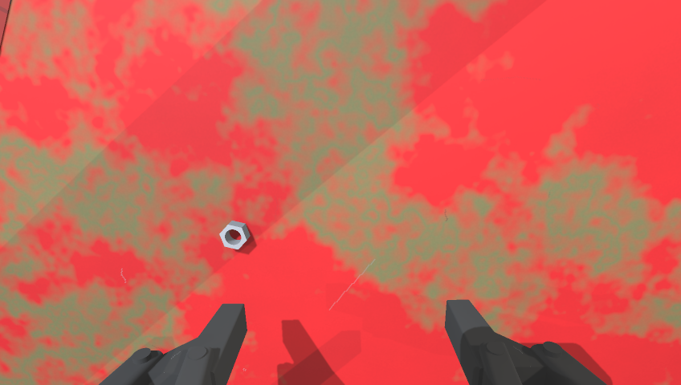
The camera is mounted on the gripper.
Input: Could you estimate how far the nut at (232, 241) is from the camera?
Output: 14.6cm
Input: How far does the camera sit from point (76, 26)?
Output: 12.9cm
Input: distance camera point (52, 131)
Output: 14.0cm
